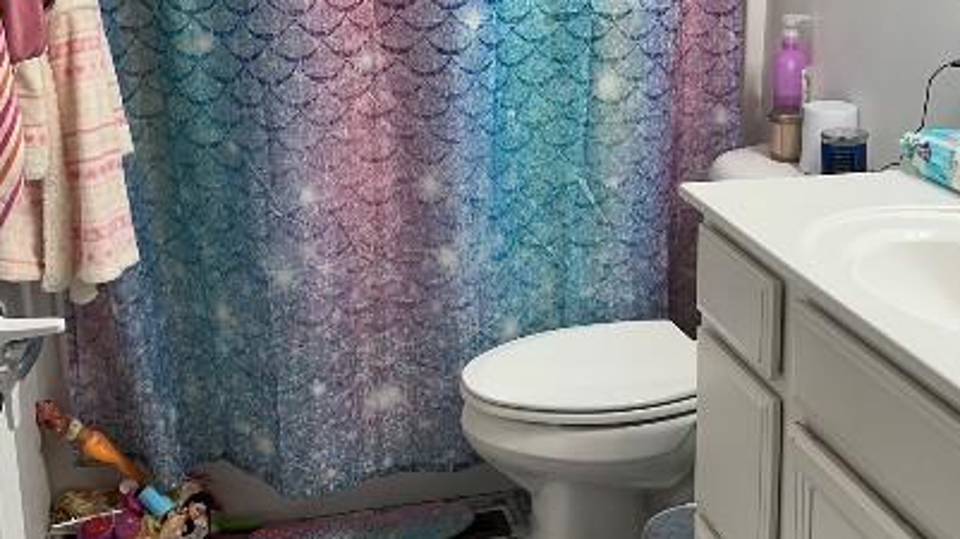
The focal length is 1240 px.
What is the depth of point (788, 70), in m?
2.328
